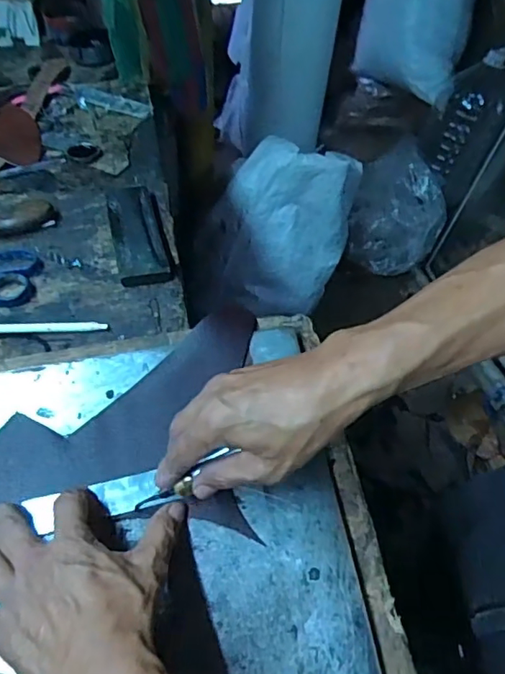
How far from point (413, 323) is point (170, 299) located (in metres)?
0.300

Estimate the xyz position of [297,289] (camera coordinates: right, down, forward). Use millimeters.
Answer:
(100, -105, 1232)

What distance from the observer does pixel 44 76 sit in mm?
835

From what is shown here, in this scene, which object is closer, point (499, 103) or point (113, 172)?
point (113, 172)

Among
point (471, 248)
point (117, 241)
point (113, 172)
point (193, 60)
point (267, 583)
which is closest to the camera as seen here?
point (267, 583)

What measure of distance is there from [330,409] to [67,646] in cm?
18.5

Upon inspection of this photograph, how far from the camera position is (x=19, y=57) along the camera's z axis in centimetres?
88.5

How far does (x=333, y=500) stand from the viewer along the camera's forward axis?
15.96 inches

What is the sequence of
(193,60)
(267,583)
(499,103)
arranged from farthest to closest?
(499,103), (193,60), (267,583)

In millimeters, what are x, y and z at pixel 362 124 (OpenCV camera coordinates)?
(360, -690, 1804)

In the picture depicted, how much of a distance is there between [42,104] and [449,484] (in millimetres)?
1241

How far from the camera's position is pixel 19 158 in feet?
2.422

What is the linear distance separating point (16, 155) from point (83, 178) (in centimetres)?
11.5

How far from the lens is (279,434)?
32.5 cm

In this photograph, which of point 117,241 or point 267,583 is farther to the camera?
point 117,241

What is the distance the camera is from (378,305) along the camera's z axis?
1813 millimetres

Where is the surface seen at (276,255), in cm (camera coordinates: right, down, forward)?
(5.1, -17.2, 117.9)

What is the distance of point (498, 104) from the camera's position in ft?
4.922

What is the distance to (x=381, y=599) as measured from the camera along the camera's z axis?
0.372m

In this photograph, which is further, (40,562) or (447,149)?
(447,149)

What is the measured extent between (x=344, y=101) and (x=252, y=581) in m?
1.676

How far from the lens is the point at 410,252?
1606 millimetres

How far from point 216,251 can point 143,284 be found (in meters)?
0.653
